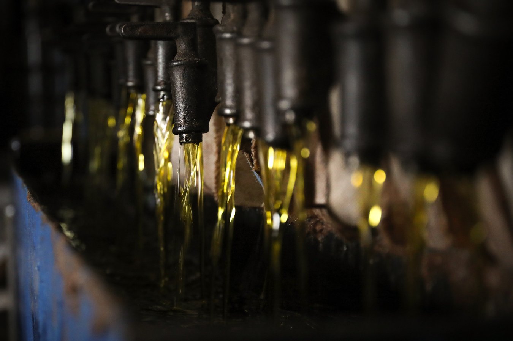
Can you tell me whether the rusty pipe fitting seen at 228,61 or the golden oil stream seen at 225,207 is the bigger object?
=> The golden oil stream is bigger in reality.
how wide would u say the golden oil stream seen at 225,207 is
(in meters)
=> Around 0.017 metres, I'd say.
Which of the golden oil stream seen at 225,207 or the rusty pipe fitting seen at 228,61 is the shorter distance from the camera?
=> The rusty pipe fitting, it seems.
In the actual world, the rusty pipe fitting seen at 228,61 is how far from the golden oil stream seen at 225,207? (in meters)
=> Roughly 0.220 metres in a straight line.
